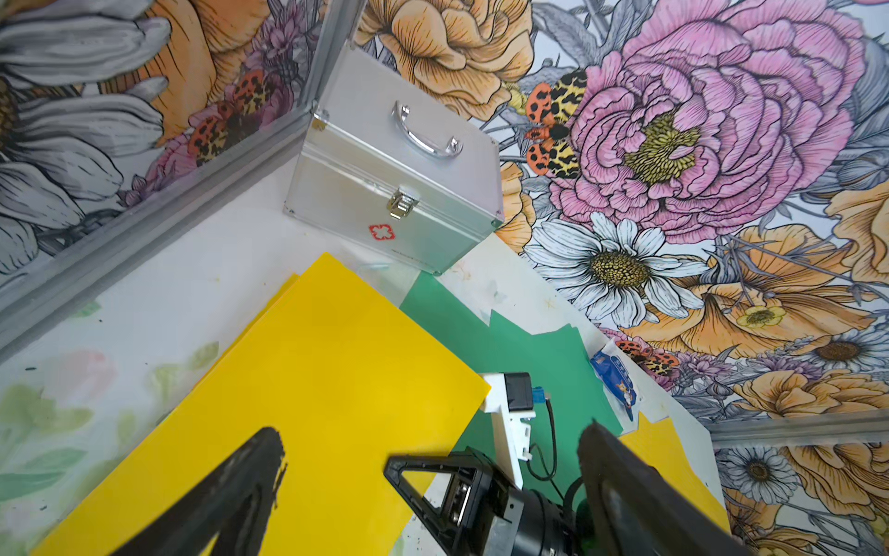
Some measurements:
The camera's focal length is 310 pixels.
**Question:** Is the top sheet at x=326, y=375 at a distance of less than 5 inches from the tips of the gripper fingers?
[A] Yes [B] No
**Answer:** B

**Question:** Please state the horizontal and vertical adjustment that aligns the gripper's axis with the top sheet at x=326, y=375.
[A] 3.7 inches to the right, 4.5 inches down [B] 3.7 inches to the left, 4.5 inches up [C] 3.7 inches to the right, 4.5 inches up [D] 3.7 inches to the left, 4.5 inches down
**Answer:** D

